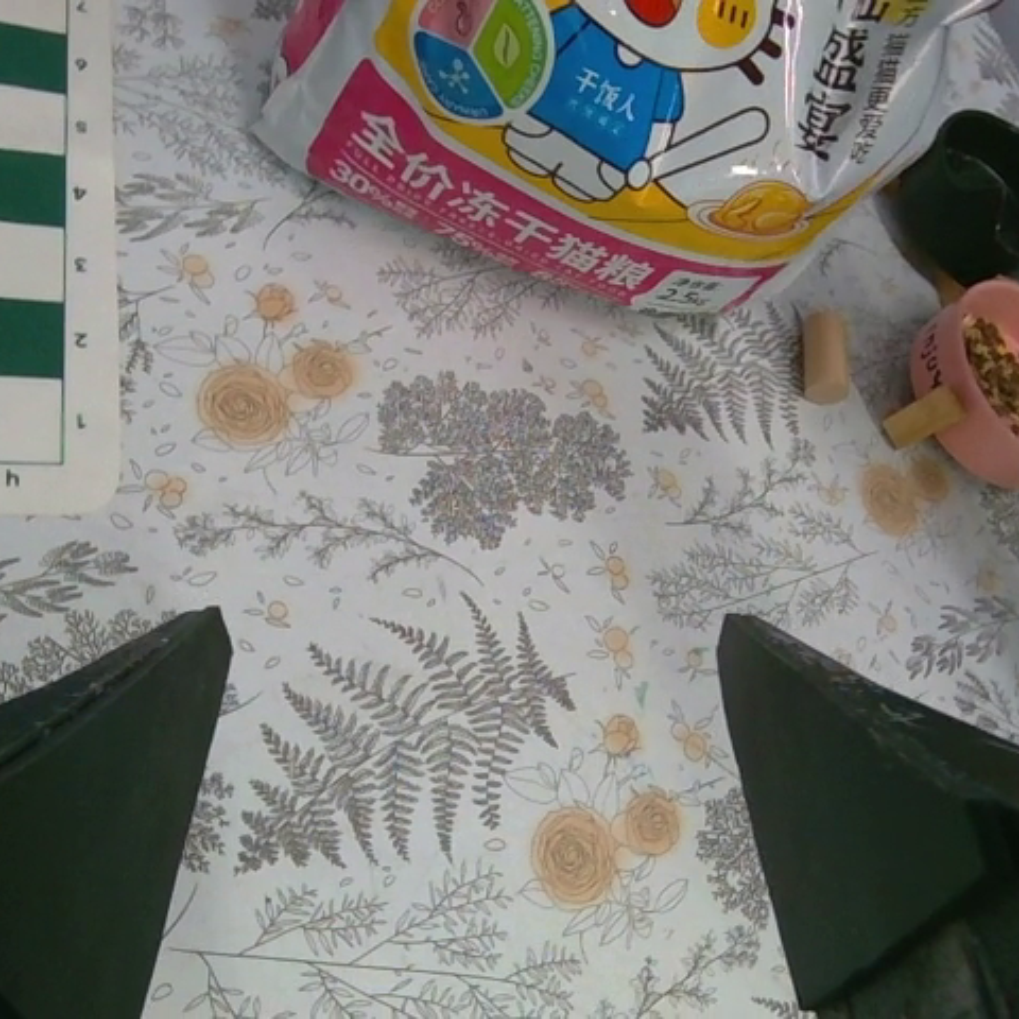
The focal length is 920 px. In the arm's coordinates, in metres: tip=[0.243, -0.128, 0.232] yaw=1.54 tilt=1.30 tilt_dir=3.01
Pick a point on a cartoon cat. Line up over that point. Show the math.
Cartoon cat: pixel (586, 139)
Going straight down, the gripper lands at: (251, 790)
Offset right in the picture ≈ 0.085 m
Offset up in the picture ≈ 0.238 m
Picture right, in the arm's axes = (cos(yaw), sin(yaw)) = (cos(1.54), sin(1.54)) = (0.031, 1.000)
Picture up, in the arm's axes = (-sin(yaw), cos(yaw)) = (-1.000, 0.031)
Move = offset right × picture right + offset up × picture up = 0.085 × (0.031, 1.000) + 0.238 × (-1.000, 0.031) = (-0.235, 0.092) m
Target = tip + move = (0.243, -0.128) + (-0.235, 0.092) = (0.008, -0.036) m
Length of the move = √((-0.235)² + 0.092²) = 0.252 m
Lined up to begin with (within 0.02 m)? 0.252 ≥ 0.02, so no
